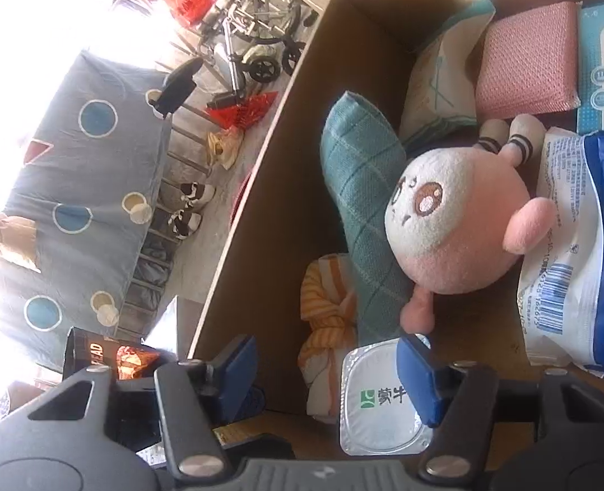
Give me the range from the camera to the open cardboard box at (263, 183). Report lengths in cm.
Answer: about 32.2 cm
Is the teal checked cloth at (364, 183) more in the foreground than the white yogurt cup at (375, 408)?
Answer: no
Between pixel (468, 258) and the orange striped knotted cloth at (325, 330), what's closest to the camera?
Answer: pixel (468, 258)
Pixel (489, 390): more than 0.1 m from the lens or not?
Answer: no
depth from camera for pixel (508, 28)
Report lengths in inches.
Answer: about 10.7 in
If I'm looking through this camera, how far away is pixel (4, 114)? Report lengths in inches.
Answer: about 76.4 in
